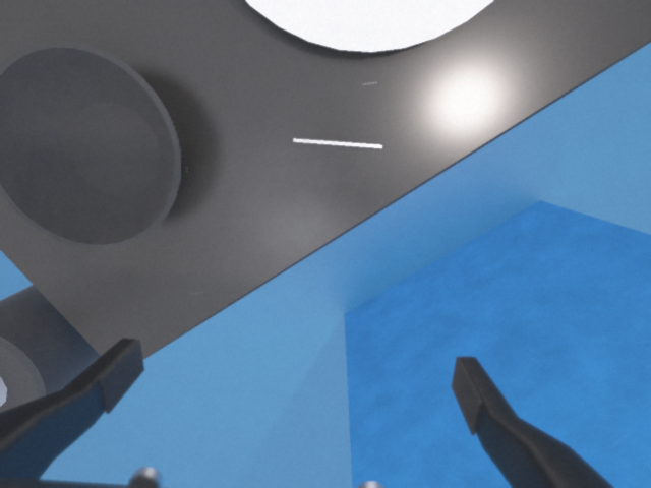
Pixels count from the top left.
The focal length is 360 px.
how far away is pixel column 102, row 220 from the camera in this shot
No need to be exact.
About 21 cm.
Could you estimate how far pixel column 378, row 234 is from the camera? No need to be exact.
About 92 cm.
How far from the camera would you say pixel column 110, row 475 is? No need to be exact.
About 118 cm.
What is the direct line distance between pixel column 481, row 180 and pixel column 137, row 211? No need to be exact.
About 83 cm.
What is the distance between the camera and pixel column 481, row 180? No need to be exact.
About 87 cm.
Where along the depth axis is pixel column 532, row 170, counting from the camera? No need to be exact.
About 86 cm.
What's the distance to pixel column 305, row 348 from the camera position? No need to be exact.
About 102 cm.
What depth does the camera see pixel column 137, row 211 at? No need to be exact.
About 21 cm.
